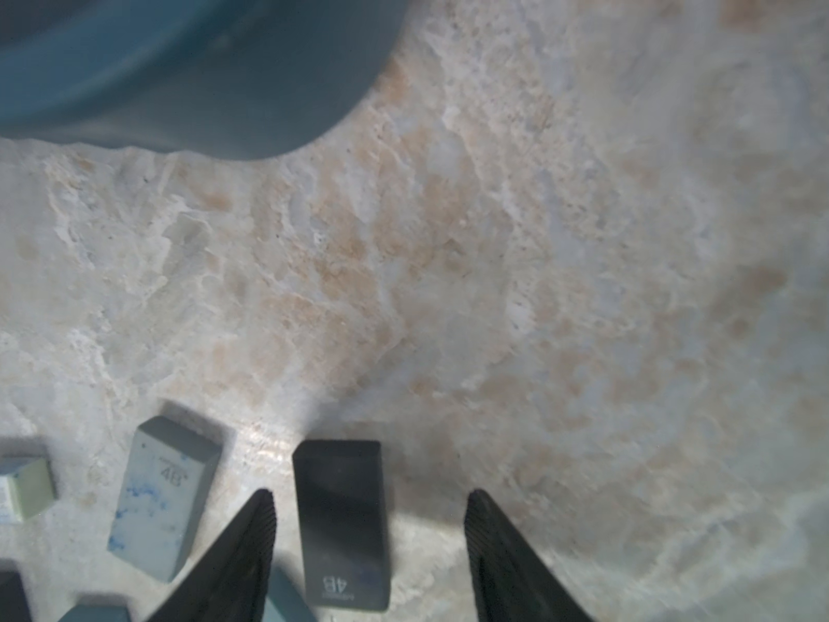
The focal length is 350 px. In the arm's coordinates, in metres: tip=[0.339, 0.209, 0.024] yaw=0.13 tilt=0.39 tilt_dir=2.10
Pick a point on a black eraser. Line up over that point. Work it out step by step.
Black eraser: pixel (340, 474)
Going straight down, the gripper lands at: (376, 506)
Gap right in the image ≈ -0.010 m
Gap up in the image ≈ 0.008 m
Image right, in the arm's axes = (cos(yaw), sin(yaw)) = (cos(0.13), sin(0.13)) = (0.992, 0.130)
Image up, in the arm's axes = (-sin(yaw), cos(yaw)) = (-0.130, 0.992)
Move = gap right · image right + gap up · image up = -0.010 · (0.992, 0.130) + 0.008 · (-0.130, 0.992) = (-0.011, 0.007) m
New position = tip + move = (0.339, 0.209) + (-0.011, 0.007) = (0.328, 0.216) m
Distance to move = √((-0.011)² + 0.007²) = 0.013 m
Lined up to begin with (within 0.02 m)? 0.013 < 0.02, so yes
